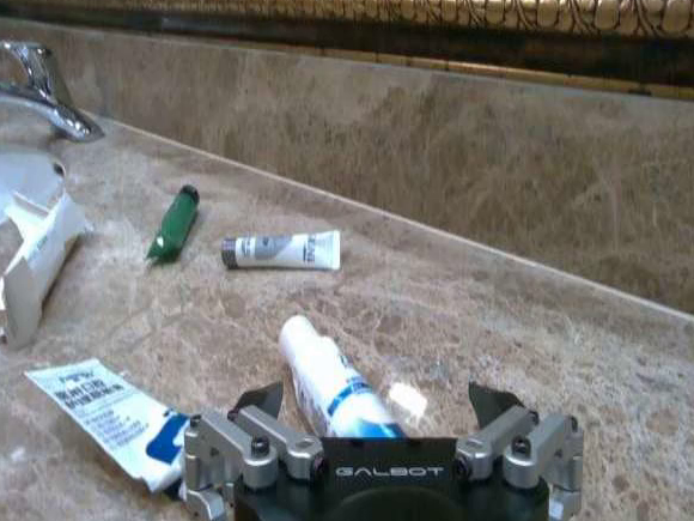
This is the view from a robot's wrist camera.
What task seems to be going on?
The robot gripper seems to be reaching for a white and blue tube on the counter.
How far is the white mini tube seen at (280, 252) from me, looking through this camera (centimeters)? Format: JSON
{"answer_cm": 37.9}
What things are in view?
There are several white tubes, a green tube, an opened white package, a chrome tap, part of a sink and a robot gripper.
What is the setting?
It is a brown marble-look counter beside a sink.
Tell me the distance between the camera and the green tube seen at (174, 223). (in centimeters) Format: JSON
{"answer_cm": 42.3}
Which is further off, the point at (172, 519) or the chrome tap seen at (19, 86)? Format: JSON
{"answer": "chrome tap seen at (19, 86)"}
